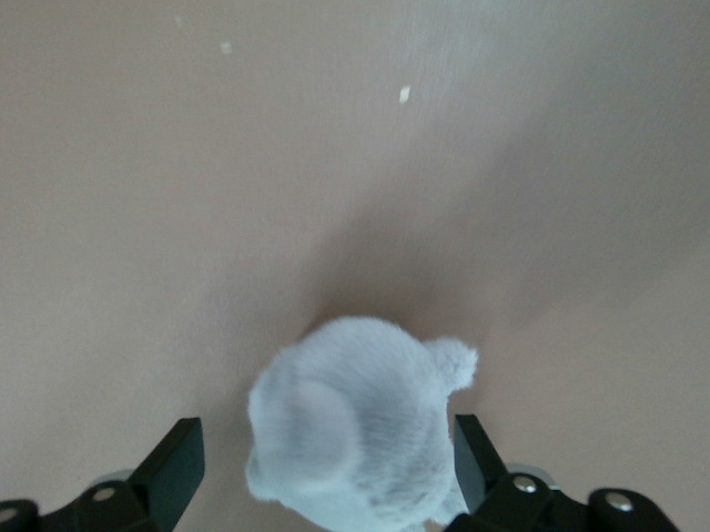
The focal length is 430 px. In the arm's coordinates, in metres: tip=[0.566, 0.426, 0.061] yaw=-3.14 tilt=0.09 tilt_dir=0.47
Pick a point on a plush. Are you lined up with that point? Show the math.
Plush: pixel (353, 449)
Going straight down, the gripper lands at: (329, 423)
Error right in the picture ≈ 0.010 m
Error up in the picture ≈ -0.006 m
Picture right, in the arm's axes = (cos(yaw), sin(yaw)) = (cos(-3.14), sin(-3.14)) = (-1.000, -0.002)
Picture up, in the arm's axes = (-sin(yaw), cos(yaw)) = (0.002, -1.000)
Move = error right · picture right + error up · picture up = 0.010 · (-1.000, -0.002) + (-0.006) · (0.002, -1.000) = (-0.010, 0.006) m
Target = tip + move = (0.566, 0.426) + (-0.010, 0.006) = (0.556, 0.432) m
Distance to move = √((-0.010)² + 0.006²) = 0.012 m
Lined up (within 0.02 m)? 0.012 < 0.02, so yes
